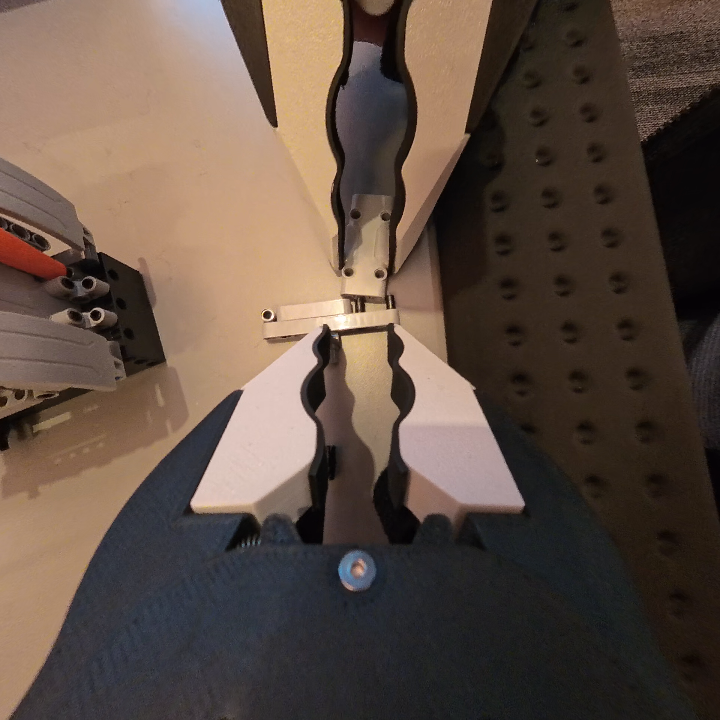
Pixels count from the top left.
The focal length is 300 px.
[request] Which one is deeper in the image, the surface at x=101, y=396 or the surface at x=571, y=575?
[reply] the surface at x=101, y=396
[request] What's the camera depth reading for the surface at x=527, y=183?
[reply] 143 millimetres
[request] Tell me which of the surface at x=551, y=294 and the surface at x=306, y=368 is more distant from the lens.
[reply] the surface at x=551, y=294
